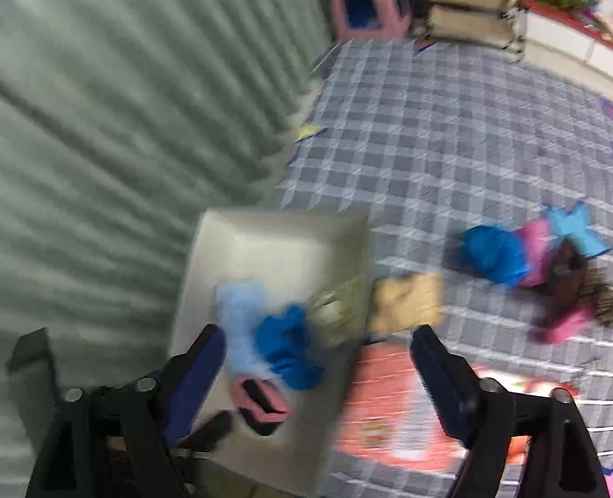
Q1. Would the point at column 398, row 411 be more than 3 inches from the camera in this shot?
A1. yep

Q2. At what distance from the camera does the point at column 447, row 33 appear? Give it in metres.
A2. 0.821 metres

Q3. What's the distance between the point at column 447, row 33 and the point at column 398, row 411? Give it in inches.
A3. 53.4 inches

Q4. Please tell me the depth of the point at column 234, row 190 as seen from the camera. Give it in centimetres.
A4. 101.9 centimetres

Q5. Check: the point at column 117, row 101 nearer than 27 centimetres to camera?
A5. nope

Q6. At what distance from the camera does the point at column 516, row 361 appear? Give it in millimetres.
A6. 233 millimetres

